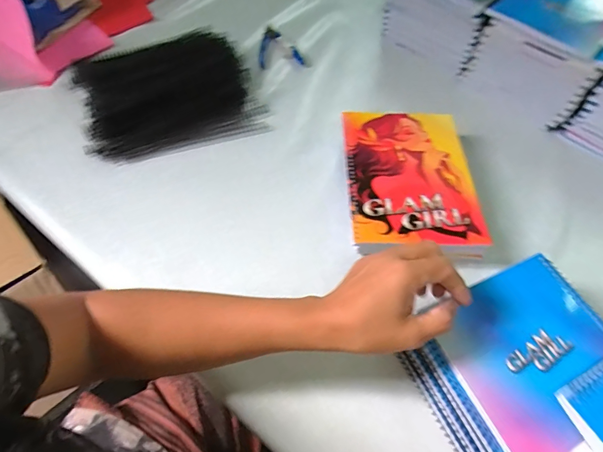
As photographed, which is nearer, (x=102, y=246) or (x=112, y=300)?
(x=112, y=300)

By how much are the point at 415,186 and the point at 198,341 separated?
291 mm

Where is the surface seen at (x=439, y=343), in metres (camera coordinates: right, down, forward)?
(0.119, 0.101, 0.335)

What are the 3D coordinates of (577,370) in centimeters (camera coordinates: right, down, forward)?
(22.8, 12.0, 32.3)

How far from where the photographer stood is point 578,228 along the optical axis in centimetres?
48.9

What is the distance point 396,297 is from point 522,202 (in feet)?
1.040

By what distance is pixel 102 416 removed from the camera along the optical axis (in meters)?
0.432

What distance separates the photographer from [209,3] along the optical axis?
701mm

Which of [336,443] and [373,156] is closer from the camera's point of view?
[336,443]

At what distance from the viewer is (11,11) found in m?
0.601

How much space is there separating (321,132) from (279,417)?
1.221 feet

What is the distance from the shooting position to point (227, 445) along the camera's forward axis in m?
0.449

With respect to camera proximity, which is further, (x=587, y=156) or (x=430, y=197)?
(x=587, y=156)

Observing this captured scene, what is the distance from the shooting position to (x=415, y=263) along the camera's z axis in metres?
0.296

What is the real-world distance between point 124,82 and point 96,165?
0.385 ft

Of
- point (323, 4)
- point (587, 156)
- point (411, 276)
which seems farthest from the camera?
point (323, 4)

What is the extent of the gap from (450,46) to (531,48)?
0.373 feet

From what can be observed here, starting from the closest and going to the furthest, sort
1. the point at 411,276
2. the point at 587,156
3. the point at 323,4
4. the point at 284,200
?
the point at 411,276, the point at 284,200, the point at 587,156, the point at 323,4

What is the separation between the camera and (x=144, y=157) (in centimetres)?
51.8

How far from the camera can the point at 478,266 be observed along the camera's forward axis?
44.7 cm

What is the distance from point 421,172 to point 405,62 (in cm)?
28.1

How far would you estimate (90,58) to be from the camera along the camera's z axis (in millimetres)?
600

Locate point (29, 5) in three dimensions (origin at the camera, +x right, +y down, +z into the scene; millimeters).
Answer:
(-414, -336, 593)
